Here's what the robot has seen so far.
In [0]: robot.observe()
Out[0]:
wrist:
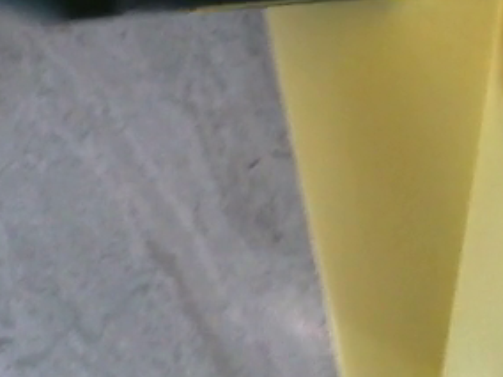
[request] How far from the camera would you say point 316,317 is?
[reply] 13.3 cm.
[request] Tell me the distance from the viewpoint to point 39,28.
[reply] 17.9 cm.
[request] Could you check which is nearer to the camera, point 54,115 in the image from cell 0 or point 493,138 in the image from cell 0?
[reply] Point 493,138 in the image from cell 0.
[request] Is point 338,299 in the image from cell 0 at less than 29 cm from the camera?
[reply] Yes.
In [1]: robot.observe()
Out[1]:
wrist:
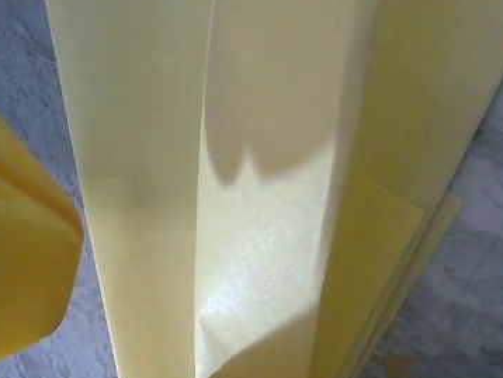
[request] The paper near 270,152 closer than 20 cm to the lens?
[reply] Yes.
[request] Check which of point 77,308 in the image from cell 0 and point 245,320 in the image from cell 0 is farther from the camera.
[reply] Point 77,308 in the image from cell 0.
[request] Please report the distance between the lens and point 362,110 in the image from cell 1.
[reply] 7.9 cm.
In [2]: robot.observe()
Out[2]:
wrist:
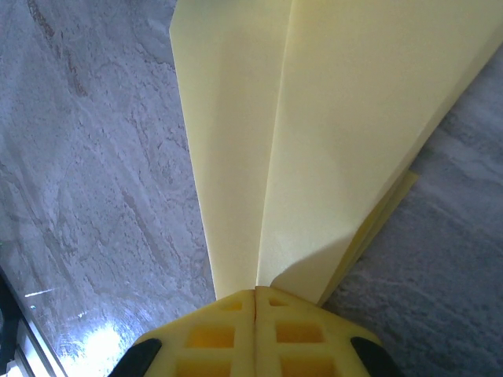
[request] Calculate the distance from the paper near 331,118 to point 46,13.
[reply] 19.5 cm.
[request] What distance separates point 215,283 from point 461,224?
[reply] 7.6 cm.
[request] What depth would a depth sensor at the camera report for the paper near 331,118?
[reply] 7.8 cm.
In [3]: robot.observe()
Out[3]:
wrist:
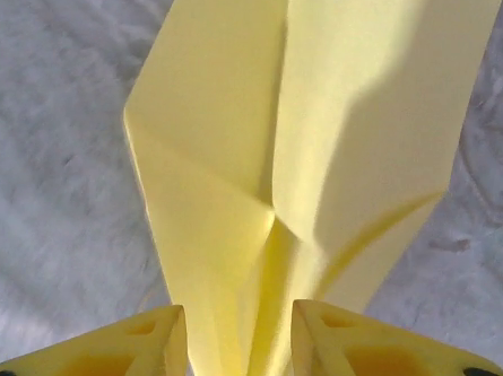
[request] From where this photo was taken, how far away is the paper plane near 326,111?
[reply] 15.4 cm.
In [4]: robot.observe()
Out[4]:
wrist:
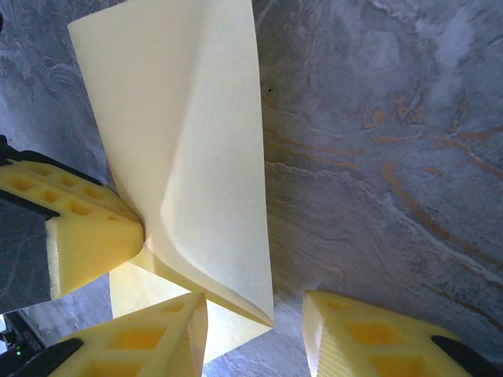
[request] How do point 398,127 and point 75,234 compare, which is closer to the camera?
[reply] Point 398,127.
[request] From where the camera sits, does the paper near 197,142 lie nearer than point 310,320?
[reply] No.
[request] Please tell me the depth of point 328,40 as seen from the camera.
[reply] 7.3 cm.
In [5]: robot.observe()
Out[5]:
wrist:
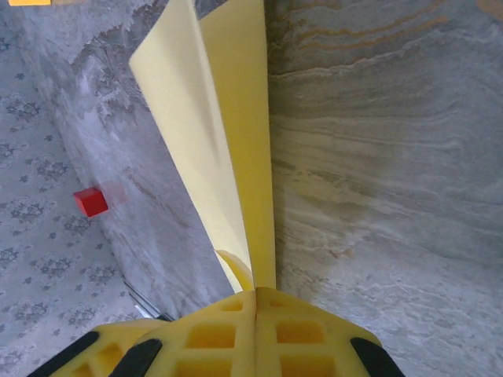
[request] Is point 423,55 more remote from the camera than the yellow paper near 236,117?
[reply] No.
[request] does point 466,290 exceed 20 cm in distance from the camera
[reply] No.
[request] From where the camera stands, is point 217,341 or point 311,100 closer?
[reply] Point 217,341.
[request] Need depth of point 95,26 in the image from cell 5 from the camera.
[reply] 22.2 cm.
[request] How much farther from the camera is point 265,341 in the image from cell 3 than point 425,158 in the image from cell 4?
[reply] 8.0 cm.
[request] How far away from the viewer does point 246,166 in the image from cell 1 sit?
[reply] 8.8 cm.
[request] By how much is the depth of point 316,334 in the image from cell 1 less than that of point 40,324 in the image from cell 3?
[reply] 4.4 cm.
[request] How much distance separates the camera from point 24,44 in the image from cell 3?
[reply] 11.3 cm.
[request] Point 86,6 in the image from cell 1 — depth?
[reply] 11.3 cm.
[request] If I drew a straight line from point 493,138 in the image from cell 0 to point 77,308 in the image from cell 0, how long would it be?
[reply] 11.0 cm.
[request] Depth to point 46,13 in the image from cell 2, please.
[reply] 18.0 cm.
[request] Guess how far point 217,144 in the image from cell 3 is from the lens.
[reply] 13.9 cm.
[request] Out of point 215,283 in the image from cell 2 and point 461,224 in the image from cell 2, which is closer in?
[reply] Point 461,224 in the image from cell 2.
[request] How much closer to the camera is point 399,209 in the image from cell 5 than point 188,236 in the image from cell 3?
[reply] 4.3 cm.
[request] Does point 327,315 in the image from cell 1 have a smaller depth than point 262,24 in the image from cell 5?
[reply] Yes.
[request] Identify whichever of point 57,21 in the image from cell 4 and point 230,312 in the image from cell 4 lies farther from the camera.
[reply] Point 57,21 in the image from cell 4.
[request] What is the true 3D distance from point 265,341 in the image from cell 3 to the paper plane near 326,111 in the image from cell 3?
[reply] 8.0 cm.
